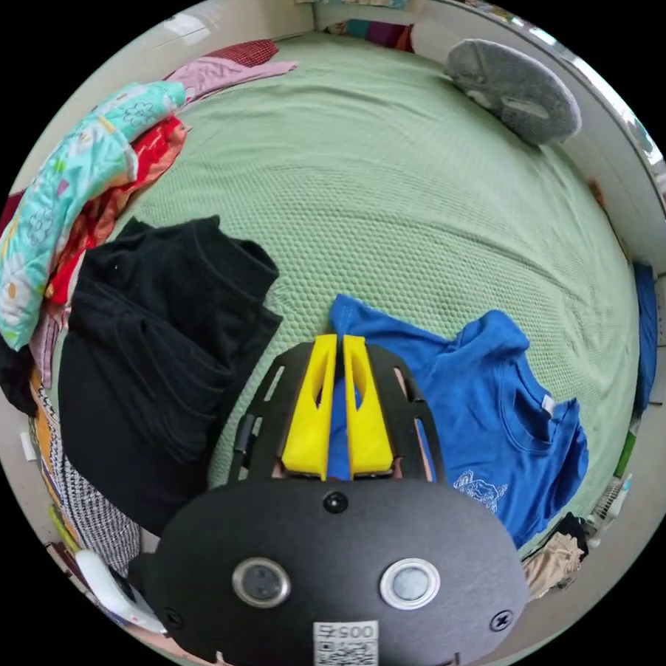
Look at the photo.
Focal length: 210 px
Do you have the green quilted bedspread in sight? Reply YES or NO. YES
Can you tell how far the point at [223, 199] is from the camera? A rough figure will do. Approximately 195 millimetres.
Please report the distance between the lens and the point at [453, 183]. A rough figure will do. Approximately 199 millimetres.
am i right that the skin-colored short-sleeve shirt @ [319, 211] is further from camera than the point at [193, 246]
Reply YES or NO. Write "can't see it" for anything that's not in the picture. can't see it
